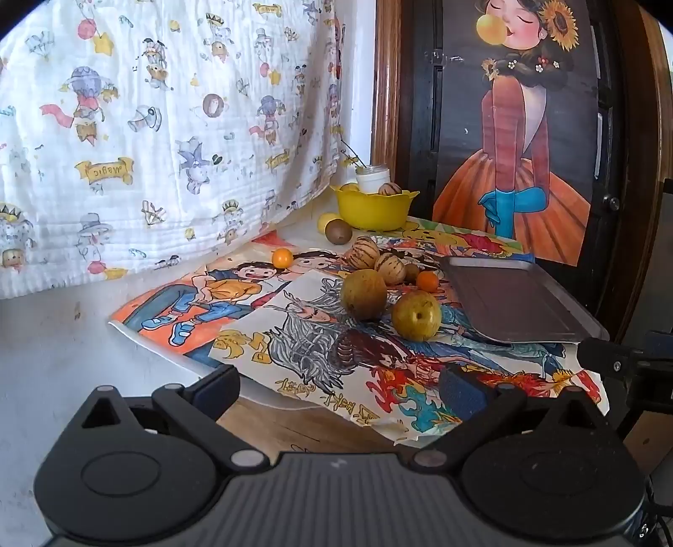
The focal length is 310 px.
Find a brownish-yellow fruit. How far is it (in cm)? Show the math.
Pixel: (363, 289)
Edges: (364, 269), (364, 320)
Span in pixels = 320 - 269 = 51 px
Physical span ≈ 5.6 cm
Distance = focal length × physical span / span in pixels = 310 × 5.6 / 51 = 34.0 cm
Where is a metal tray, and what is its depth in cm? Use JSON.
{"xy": [510, 301], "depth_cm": 41.6}
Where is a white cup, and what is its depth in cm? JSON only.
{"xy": [372, 177], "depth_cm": 69.0}
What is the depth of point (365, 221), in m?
0.717
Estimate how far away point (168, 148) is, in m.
0.302
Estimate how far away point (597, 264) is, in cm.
88.6
